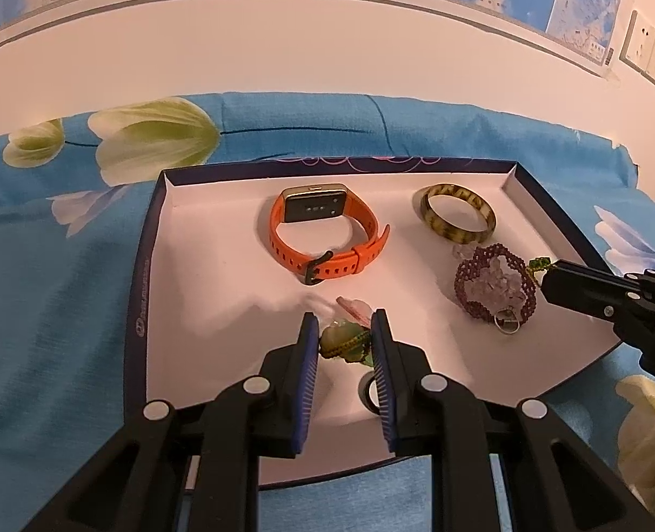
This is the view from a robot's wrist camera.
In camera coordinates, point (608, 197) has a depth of 316 mm.
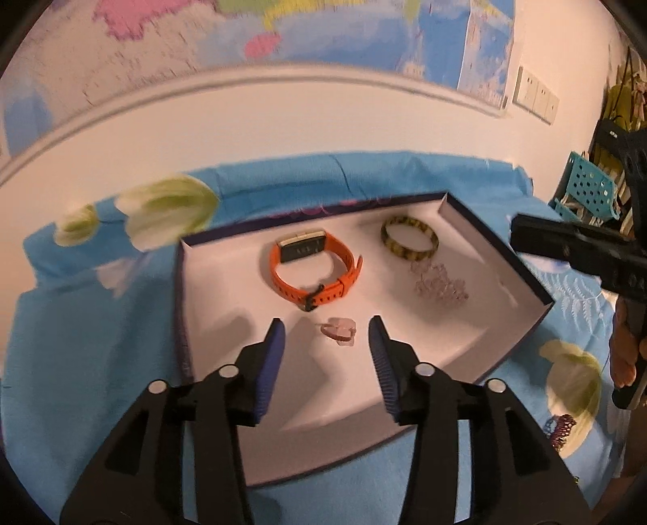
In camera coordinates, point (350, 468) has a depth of 104 mm.
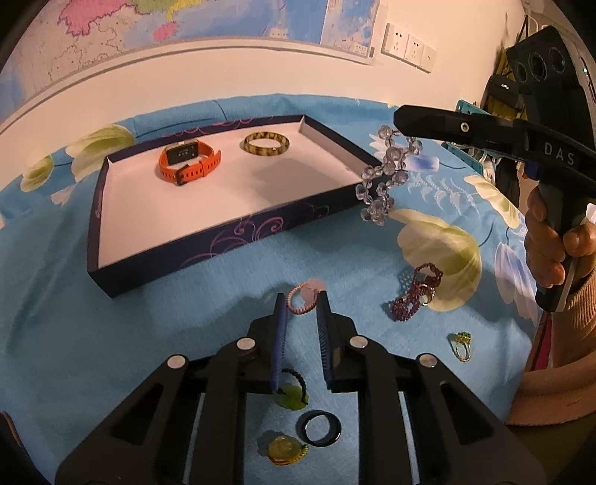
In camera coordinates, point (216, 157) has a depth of 229 mm.
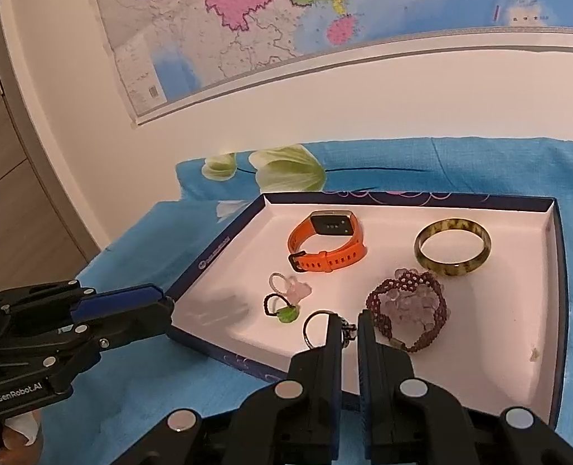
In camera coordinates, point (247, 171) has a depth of 498 mm.
